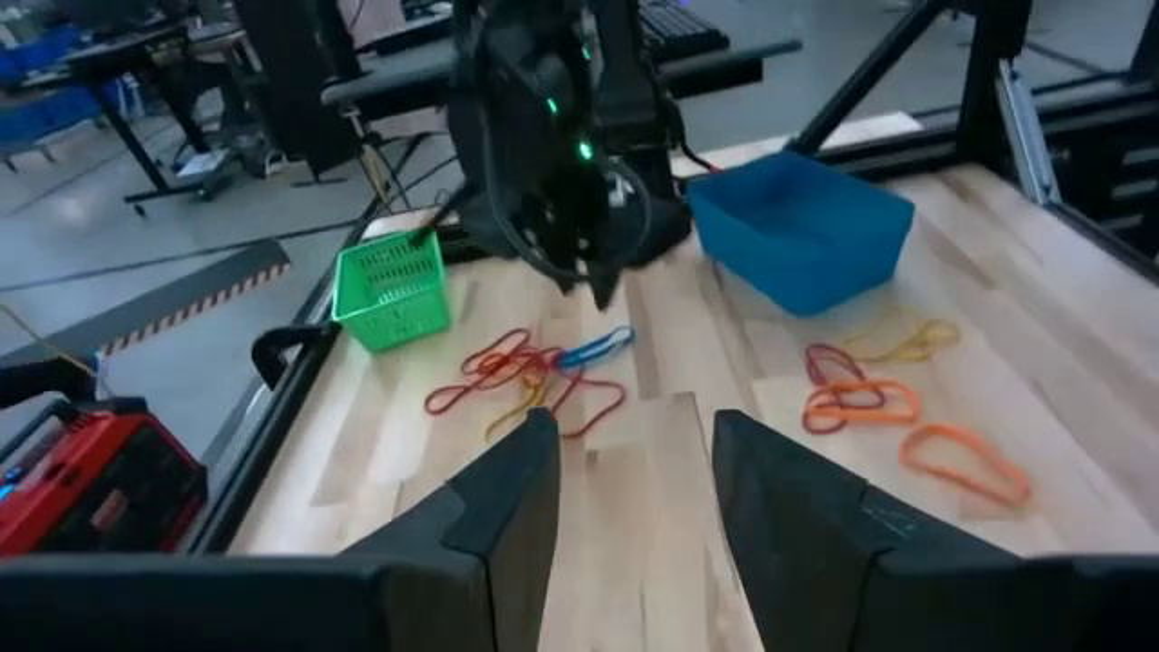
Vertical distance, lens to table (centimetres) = 33.3
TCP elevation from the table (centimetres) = 24.9
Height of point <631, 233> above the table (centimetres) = 14.9
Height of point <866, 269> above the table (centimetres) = 2.5
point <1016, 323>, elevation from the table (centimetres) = 0.0
